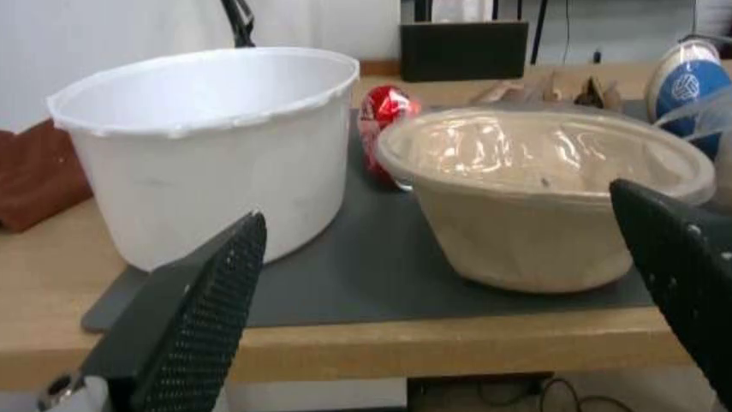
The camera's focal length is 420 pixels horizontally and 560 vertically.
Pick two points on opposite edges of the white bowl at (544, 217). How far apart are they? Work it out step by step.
True size ≈ 13.0 cm
Edge pixels: (544, 291), (546, 110)
Size in the image = √((546 − 544)² + (291 − 110)²) = 181 px
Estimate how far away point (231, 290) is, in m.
0.096
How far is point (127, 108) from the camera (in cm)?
36.2
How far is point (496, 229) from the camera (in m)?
0.235
